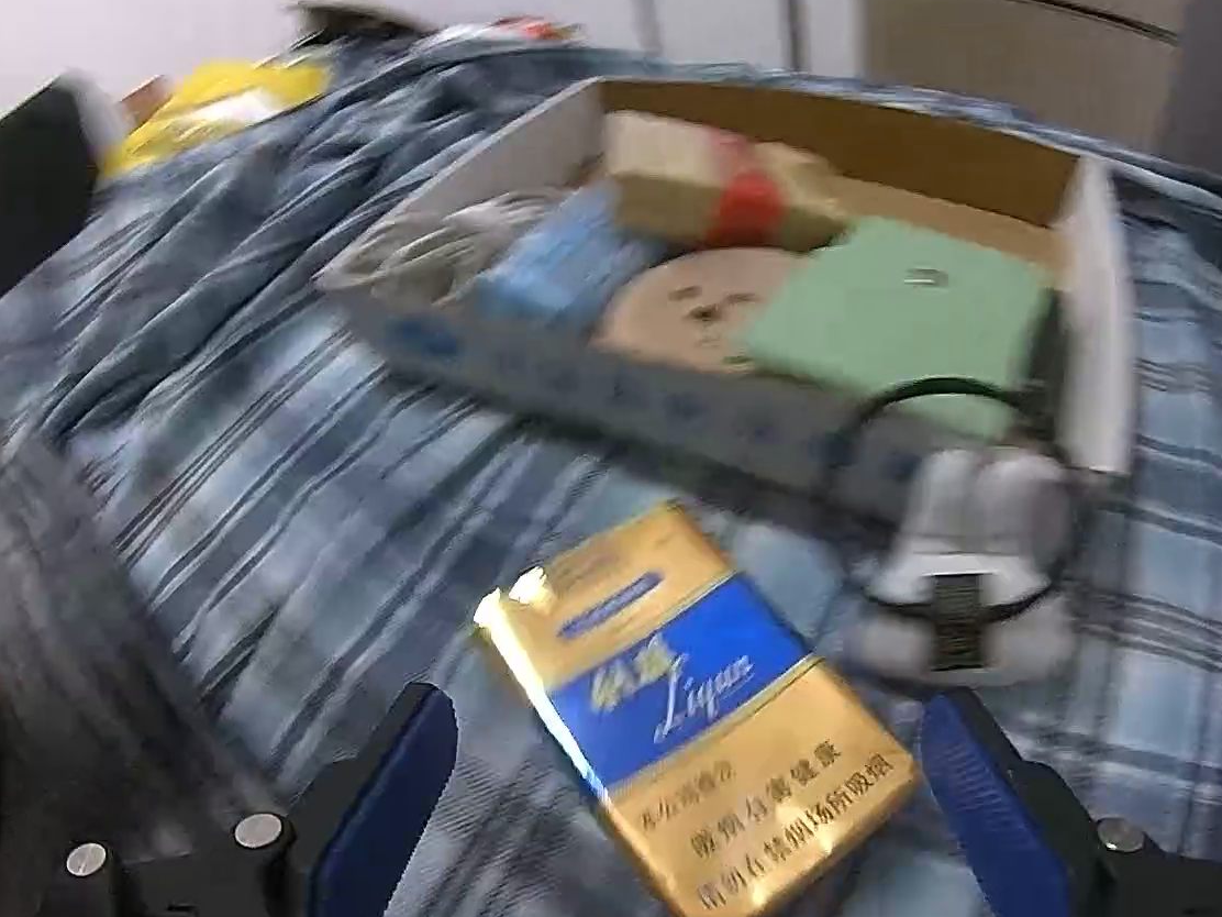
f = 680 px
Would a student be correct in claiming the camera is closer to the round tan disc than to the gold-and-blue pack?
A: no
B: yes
A: no
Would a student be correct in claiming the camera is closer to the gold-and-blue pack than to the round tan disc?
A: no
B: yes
B: yes
